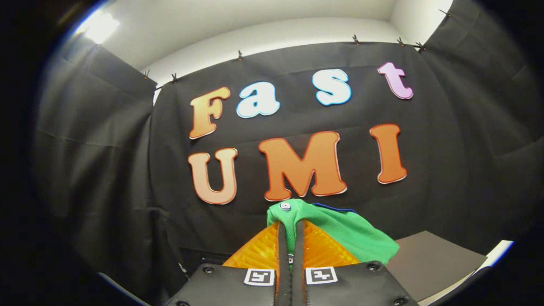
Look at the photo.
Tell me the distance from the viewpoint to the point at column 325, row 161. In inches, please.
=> Depth: 29.8 inches.
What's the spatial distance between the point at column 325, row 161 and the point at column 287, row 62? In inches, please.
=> ~29.5 inches
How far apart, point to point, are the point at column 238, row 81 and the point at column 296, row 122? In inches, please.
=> About 20.0 inches.
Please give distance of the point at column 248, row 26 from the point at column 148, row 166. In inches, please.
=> I get 93.1 inches.
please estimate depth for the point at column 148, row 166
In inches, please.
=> Depth: 34.9 inches.
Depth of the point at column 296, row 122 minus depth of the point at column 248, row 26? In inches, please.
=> About -37.7 inches.
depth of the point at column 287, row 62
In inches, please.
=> Maybe 37.9 inches.
